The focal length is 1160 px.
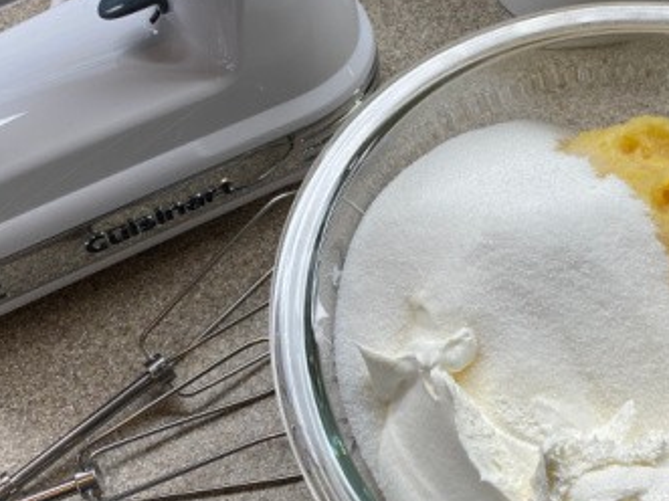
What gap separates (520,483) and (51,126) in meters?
0.30

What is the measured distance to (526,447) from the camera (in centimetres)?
48

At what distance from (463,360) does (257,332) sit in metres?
0.15

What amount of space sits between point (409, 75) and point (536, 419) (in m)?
0.18

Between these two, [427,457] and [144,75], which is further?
[144,75]

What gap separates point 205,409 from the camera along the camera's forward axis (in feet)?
1.94

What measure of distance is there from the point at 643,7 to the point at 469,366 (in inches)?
8.2

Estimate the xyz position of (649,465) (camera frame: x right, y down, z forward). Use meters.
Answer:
(0.12, 0.08, 0.44)

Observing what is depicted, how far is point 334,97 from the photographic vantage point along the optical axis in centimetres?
63

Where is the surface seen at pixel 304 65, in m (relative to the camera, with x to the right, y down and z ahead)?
(-0.02, -0.10, 0.61)

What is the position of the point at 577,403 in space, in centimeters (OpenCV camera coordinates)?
(10, 7, 49)

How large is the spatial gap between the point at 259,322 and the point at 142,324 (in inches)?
2.4

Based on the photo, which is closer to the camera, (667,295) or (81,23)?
(667,295)

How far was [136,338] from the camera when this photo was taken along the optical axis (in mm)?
614

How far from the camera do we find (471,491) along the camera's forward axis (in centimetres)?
46

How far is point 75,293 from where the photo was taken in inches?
24.9

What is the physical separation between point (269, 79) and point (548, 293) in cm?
20

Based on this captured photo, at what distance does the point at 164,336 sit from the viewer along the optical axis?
0.62m

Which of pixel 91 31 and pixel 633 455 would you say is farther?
pixel 91 31

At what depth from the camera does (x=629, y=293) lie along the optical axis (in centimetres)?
50

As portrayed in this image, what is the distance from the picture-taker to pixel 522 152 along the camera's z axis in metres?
0.56
